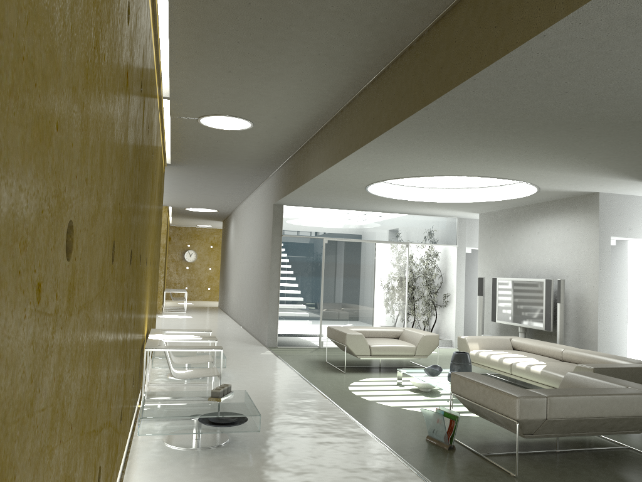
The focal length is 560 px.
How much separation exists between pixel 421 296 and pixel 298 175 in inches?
214

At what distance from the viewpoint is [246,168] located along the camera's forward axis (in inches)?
406

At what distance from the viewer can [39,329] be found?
3.44ft

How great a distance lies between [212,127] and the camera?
7415 millimetres

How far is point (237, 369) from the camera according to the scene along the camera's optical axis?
25.9 feet

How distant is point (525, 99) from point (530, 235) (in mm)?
5688

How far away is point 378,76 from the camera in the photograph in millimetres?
5287

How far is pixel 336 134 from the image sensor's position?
657 cm

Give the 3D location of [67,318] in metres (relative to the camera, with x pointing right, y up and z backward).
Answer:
(-0.60, -0.18, -1.32)

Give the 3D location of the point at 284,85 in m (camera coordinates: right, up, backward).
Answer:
(-0.37, 1.58, -5.67)

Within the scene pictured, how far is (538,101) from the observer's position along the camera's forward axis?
400 centimetres

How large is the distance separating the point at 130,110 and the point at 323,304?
8335 mm

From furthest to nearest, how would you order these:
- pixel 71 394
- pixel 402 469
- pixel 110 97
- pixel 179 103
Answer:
pixel 179 103 → pixel 402 469 → pixel 110 97 → pixel 71 394

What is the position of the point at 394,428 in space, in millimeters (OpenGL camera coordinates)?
(679, -1739, -5165)

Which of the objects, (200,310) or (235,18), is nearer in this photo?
(235,18)

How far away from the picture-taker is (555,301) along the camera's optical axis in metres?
8.51

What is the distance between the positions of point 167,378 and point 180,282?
18.1 m

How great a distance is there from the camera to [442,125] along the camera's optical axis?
4.73 metres

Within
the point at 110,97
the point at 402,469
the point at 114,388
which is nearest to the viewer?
the point at 110,97

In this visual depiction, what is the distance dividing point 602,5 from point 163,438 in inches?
168

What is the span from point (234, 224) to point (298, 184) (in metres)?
9.06

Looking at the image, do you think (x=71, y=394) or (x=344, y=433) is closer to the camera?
(x=71, y=394)

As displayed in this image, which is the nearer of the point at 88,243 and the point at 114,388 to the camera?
the point at 88,243
